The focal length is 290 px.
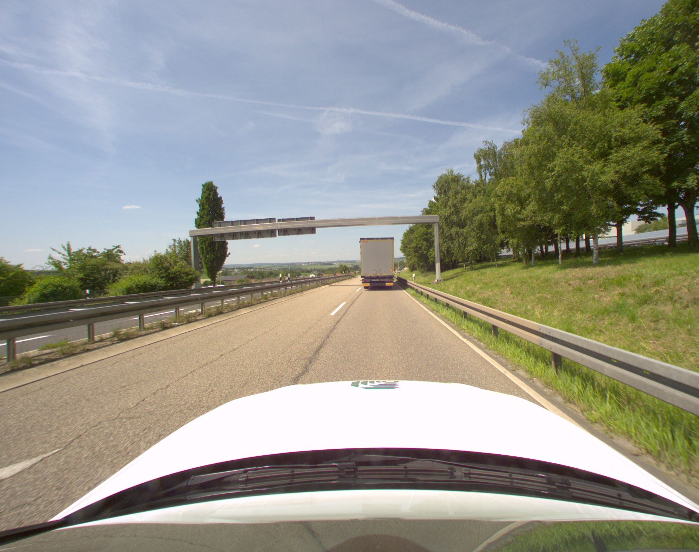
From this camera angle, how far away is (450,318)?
8.36 m

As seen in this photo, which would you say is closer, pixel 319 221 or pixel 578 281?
pixel 578 281

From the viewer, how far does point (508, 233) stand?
63.2ft

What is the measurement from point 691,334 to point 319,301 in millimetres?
12960

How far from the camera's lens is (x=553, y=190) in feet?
45.0

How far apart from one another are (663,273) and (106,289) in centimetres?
3556

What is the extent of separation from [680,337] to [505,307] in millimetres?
6606

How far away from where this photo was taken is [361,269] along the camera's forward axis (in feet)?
71.1

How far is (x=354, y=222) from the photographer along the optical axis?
2851 cm

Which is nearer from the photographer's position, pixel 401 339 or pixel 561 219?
pixel 401 339

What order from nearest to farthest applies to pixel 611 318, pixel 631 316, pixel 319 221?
pixel 631 316 → pixel 611 318 → pixel 319 221

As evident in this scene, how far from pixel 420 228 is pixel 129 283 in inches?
1426

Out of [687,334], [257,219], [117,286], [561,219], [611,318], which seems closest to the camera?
[687,334]

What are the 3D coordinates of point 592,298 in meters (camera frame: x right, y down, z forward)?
(8.04, 0.72, 9.15)

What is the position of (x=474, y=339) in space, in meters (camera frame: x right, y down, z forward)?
(2.71, 1.36, 6.21)

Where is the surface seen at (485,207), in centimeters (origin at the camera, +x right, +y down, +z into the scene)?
(1189, -589, 2471)

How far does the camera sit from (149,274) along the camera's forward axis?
87.8 feet

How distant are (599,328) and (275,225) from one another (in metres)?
27.3

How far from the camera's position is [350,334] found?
7.16 meters

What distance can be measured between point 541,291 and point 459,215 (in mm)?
15340

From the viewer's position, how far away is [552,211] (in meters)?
14.2

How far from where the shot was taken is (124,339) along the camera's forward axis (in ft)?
22.5

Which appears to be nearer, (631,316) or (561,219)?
(631,316)
